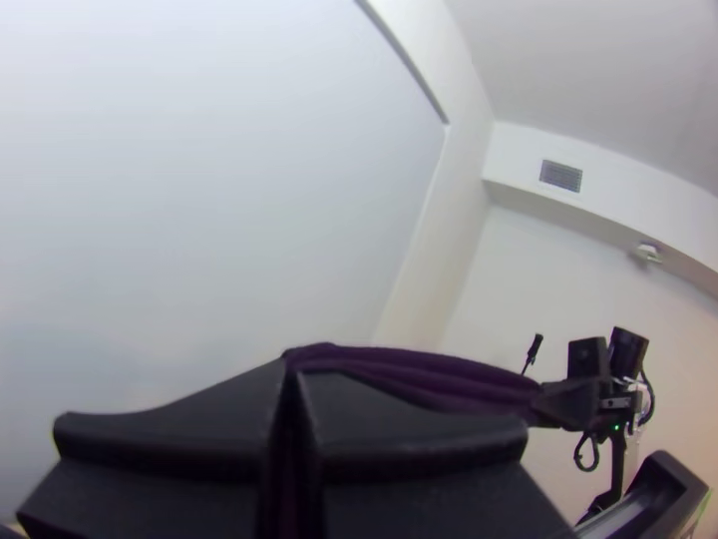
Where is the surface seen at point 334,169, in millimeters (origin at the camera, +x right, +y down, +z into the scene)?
(-48, -217, 724)

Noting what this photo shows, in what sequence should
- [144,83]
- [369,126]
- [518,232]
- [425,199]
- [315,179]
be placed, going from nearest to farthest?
[144,83] → [315,179] → [369,126] → [425,199] → [518,232]

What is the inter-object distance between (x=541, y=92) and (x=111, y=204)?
1.667m

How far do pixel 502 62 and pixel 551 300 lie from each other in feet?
4.105

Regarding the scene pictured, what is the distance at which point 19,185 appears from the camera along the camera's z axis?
269 millimetres

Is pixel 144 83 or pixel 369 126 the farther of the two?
pixel 369 126

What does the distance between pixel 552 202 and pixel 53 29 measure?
194.4cm

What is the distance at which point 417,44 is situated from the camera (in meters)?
0.843

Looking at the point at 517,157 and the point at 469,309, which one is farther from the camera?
the point at 469,309

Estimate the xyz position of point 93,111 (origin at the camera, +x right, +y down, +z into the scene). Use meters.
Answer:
(-0.345, -0.223, 0.325)

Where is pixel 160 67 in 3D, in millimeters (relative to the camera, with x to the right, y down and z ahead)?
(-274, -305, 379)

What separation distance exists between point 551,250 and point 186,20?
6.506 feet

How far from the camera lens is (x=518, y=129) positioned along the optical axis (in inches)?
64.90

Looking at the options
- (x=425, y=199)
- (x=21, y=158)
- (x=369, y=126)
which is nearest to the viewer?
(x=21, y=158)

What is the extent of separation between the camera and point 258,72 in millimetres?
511

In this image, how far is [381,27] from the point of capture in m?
0.722

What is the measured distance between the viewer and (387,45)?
756mm

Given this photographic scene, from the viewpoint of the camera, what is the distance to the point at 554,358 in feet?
5.446

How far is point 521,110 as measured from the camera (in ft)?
4.814

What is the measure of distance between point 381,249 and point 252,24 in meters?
0.650

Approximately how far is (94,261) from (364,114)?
2.101 feet

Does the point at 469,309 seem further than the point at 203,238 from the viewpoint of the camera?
Yes

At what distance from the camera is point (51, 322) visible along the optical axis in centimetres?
34.7
